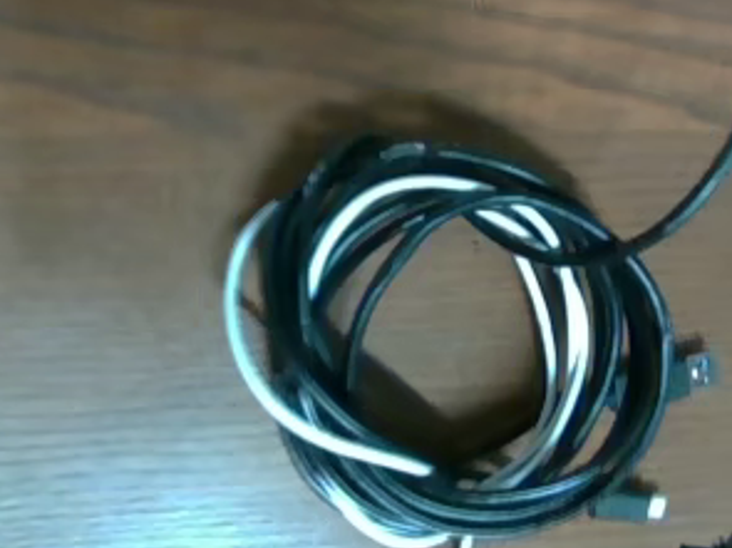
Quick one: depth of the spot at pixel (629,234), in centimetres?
27.6 centimetres.
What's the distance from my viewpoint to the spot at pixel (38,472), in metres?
0.224 metres.
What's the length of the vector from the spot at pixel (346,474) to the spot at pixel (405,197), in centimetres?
7.9 centimetres.
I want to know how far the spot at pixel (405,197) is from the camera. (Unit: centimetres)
22.6 centimetres.
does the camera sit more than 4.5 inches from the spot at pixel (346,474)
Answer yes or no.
Yes.
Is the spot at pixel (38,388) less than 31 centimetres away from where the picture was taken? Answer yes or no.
Yes.
